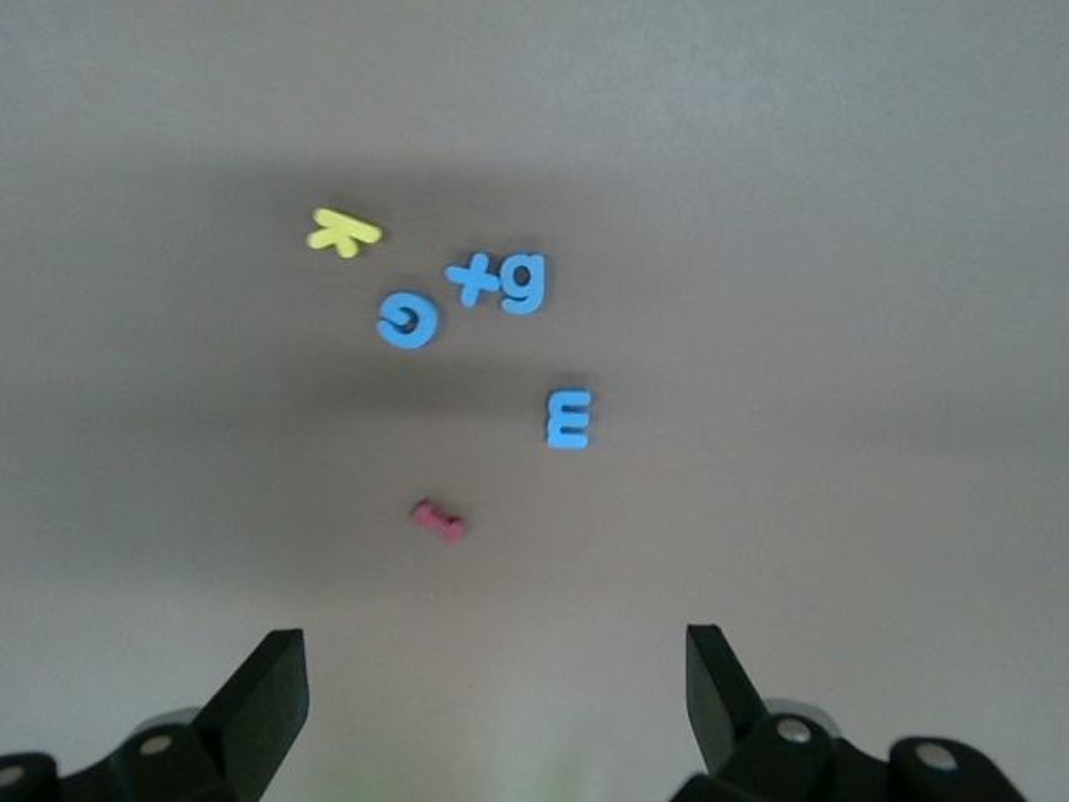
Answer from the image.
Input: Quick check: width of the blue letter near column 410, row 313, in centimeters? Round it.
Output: 3 cm
